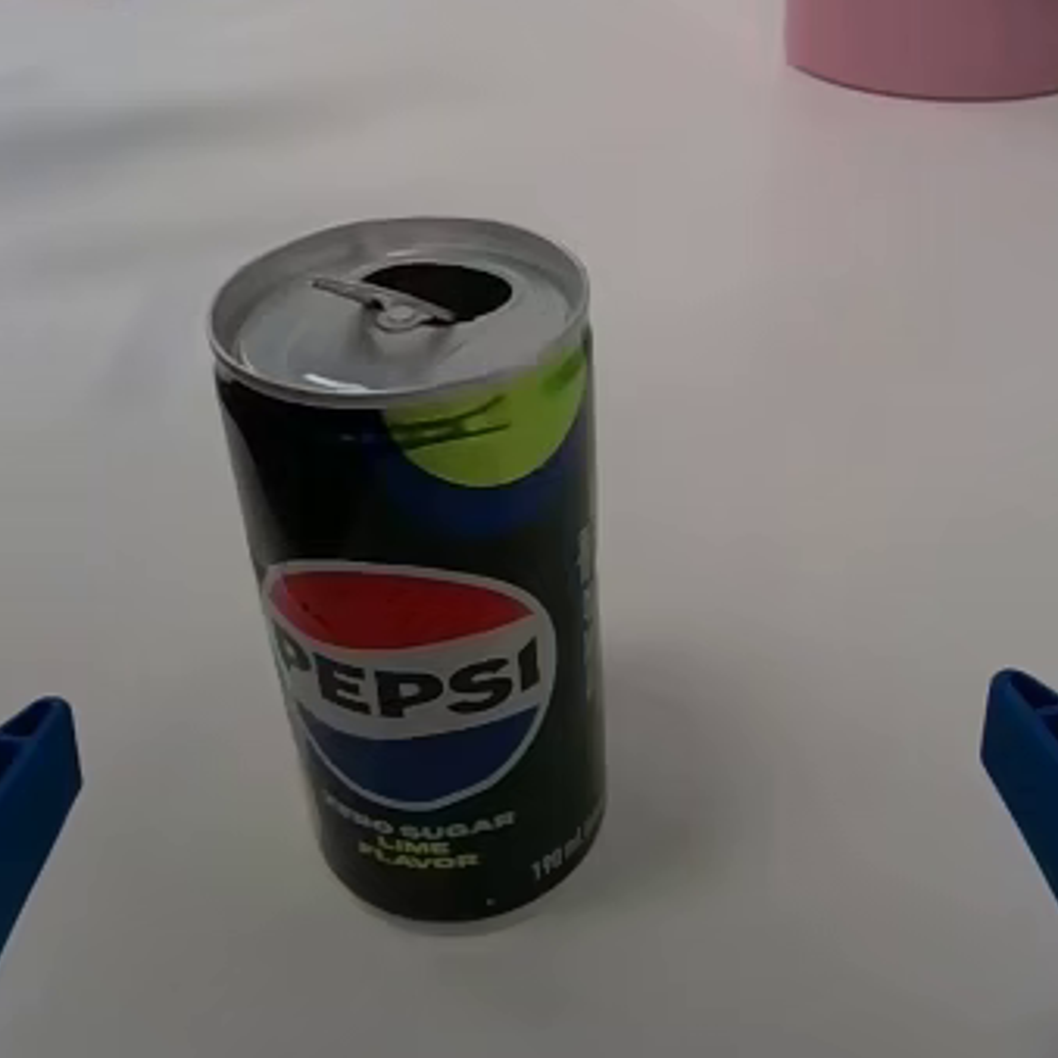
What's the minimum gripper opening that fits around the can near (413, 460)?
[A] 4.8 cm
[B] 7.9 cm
[A]
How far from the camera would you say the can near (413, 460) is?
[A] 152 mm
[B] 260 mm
[A]
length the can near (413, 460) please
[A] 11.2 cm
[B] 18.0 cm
[A]
